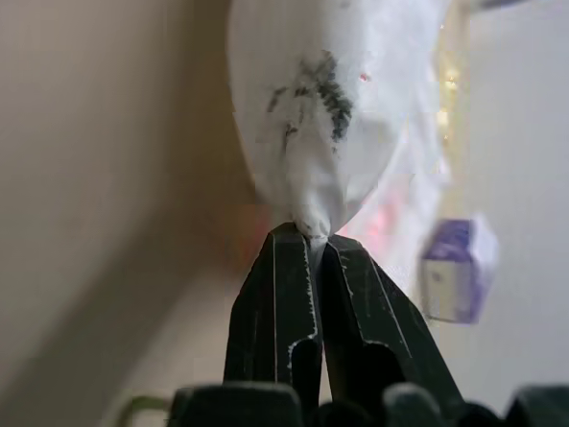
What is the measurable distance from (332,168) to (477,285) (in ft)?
1.45

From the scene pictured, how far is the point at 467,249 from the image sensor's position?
44.5 centimetres

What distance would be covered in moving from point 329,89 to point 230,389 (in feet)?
0.18

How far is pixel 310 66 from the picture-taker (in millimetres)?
75

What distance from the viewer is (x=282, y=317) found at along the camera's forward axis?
6.2cm

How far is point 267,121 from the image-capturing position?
8.3cm

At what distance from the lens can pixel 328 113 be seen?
0.248 feet

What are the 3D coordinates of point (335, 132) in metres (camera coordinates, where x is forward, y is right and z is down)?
(0.076, 0.010, -0.016)

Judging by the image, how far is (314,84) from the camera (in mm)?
76

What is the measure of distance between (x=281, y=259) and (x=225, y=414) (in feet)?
0.10

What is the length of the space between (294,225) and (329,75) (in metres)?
0.03

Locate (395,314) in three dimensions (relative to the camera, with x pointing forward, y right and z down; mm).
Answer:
(65, 19, 17)

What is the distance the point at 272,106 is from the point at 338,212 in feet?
0.09

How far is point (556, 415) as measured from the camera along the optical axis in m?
0.05

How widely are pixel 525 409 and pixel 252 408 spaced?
3.4cm

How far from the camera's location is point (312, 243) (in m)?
0.08

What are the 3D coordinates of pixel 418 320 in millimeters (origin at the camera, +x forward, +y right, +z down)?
(65, 23, 18)

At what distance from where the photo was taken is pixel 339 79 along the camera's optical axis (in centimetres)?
7.5
